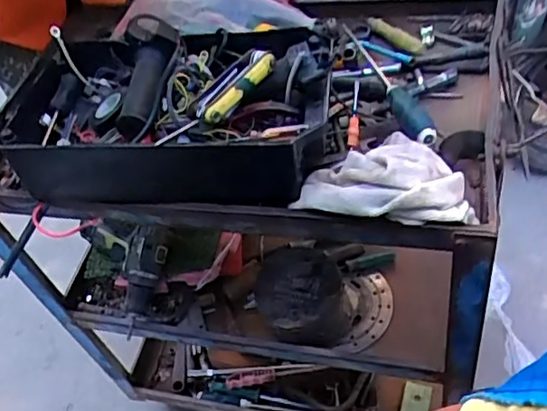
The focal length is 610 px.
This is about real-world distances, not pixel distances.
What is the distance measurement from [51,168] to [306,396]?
684 millimetres

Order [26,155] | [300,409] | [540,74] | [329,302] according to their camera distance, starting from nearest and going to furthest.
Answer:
1. [26,155]
2. [329,302]
3. [300,409]
4. [540,74]

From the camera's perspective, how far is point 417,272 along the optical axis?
901 mm

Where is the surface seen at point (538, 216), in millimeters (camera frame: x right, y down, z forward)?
(592, 25, 1357)

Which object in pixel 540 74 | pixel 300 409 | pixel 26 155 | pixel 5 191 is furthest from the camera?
pixel 540 74

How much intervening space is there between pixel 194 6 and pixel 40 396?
2.849 ft

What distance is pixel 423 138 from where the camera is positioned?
63.9 centimetres

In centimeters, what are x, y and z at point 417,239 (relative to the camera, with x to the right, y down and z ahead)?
(13.7, 3.2, 57.9)

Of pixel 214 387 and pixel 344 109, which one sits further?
pixel 214 387

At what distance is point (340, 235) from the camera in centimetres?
60.9

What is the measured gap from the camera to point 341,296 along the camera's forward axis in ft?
2.74

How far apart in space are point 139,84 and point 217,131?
0.10m

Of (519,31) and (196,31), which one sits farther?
(519,31)

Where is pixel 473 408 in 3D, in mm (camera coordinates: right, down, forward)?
(122, 124, 369)

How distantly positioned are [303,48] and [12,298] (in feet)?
3.09

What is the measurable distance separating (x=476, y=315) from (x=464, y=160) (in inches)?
6.63

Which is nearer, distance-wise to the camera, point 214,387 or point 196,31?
point 196,31

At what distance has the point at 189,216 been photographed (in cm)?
64.3

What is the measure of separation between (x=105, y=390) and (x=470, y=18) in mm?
971

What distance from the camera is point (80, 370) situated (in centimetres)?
125.8

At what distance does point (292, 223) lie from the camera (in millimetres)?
611

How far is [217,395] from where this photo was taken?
43.85 inches

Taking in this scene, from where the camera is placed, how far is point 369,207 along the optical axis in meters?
0.56
